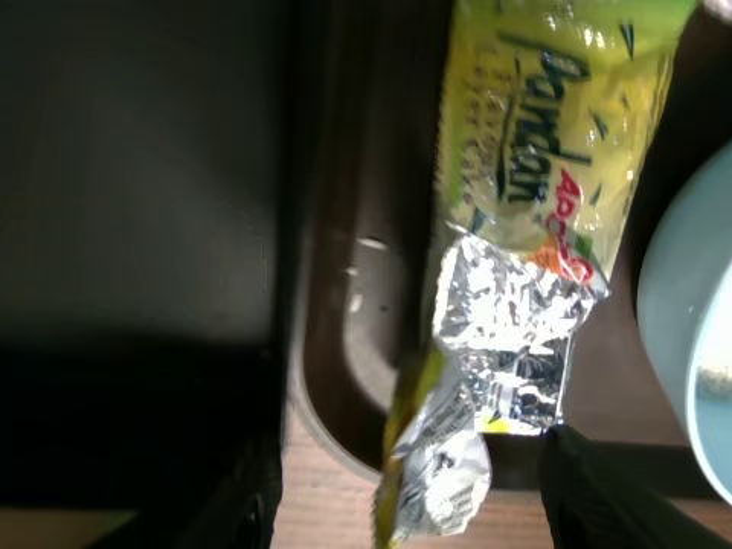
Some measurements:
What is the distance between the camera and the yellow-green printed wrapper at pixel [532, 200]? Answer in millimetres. 118 millimeters
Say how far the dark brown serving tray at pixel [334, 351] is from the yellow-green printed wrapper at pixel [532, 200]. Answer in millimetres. 72 millimeters
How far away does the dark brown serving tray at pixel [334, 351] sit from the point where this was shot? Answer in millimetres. 149 millimeters
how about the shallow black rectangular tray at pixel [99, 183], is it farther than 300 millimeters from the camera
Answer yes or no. No
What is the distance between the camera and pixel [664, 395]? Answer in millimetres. 161 millimeters
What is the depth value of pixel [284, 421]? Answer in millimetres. 161 millimeters
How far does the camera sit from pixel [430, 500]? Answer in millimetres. 95 millimeters
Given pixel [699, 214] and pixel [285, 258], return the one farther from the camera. Pixel [285, 258]
